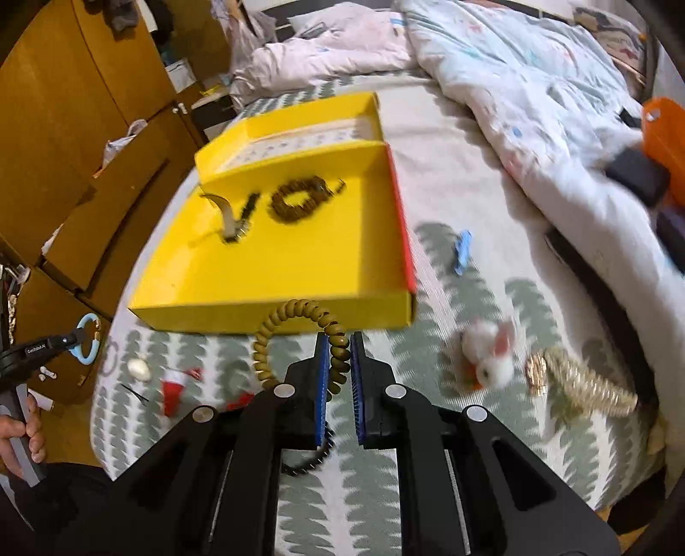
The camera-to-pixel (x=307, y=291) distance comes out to 10.6 inches.
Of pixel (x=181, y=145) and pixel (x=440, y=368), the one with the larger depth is pixel (x=181, y=145).
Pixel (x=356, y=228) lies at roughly 12.2 inches from the camera.
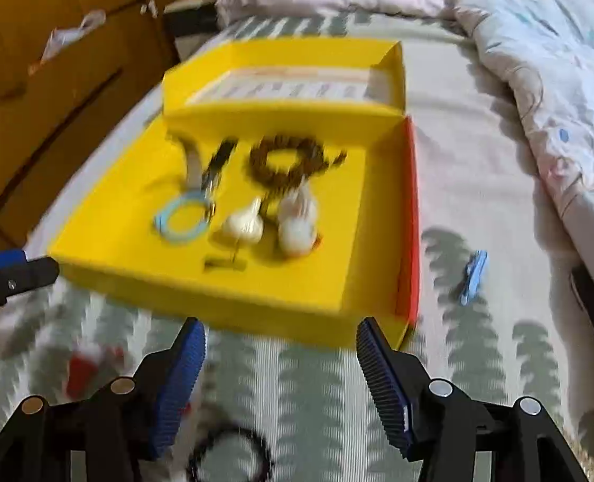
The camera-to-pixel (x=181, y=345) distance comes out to 3.7 inches.
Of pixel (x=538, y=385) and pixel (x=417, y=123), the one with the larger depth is pixel (x=417, y=123).
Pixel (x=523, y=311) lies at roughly 9.2 inches from the camera.
